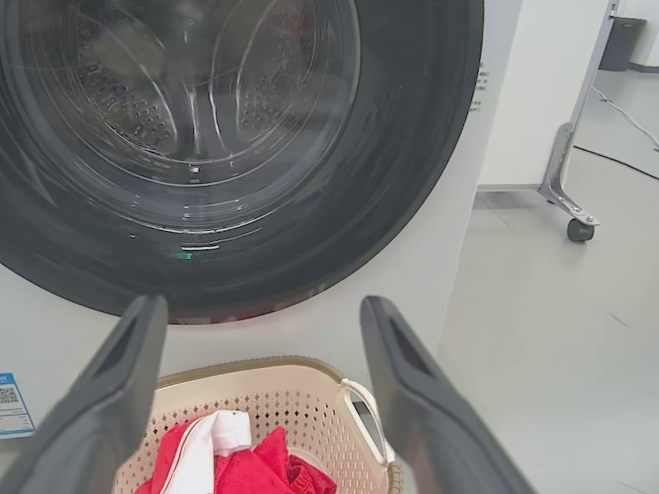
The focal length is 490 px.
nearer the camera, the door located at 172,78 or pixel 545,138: the door located at 172,78
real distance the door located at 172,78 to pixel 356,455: 41.9 cm
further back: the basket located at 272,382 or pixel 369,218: the basket located at 272,382
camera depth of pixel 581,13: 107.1 cm
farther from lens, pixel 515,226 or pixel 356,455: pixel 515,226
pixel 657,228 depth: 129.9 cm
